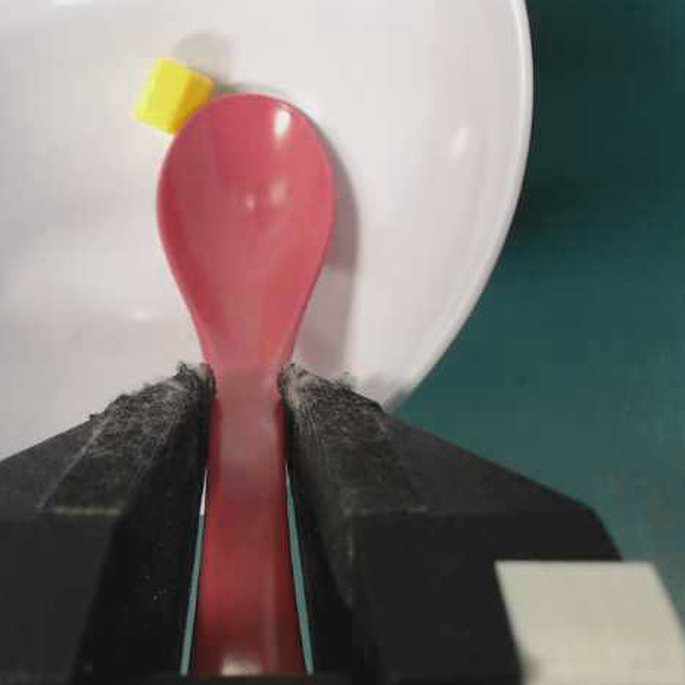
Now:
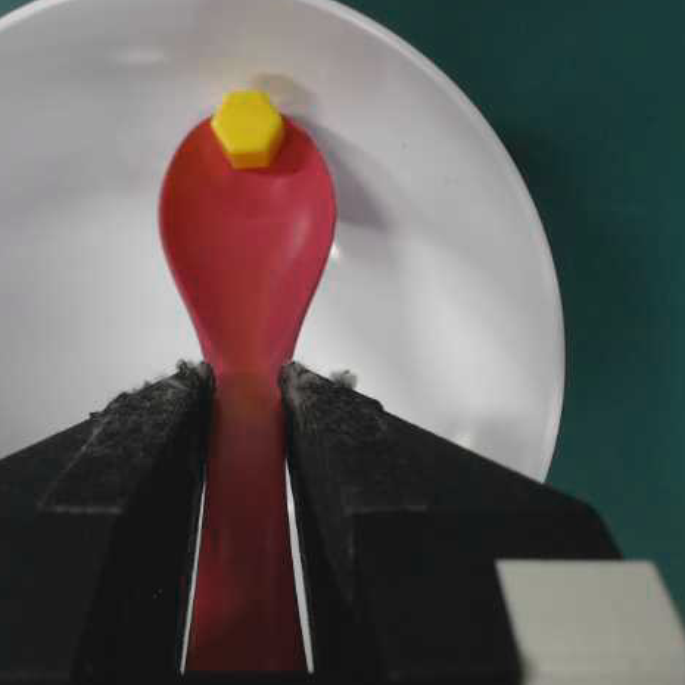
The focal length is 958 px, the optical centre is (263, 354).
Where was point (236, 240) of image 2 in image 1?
moved
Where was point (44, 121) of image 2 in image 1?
out of view
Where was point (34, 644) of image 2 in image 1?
on the gripper
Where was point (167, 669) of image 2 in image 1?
on the gripper
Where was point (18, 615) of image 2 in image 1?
on the gripper
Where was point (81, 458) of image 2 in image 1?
on the gripper
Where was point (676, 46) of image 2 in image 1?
out of view
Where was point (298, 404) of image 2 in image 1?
on the gripper
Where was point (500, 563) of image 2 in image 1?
on the gripper
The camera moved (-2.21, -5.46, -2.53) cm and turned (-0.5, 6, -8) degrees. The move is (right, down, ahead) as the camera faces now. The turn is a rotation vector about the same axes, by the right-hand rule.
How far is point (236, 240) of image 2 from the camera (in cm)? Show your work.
Match in image 1: it moved, so can't triangulate
Depth by eye ≈ 19.1 cm
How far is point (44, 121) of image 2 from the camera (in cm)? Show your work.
Match in image 1: out of view, so can't triangulate
Depth by eye ≈ 21.2 cm
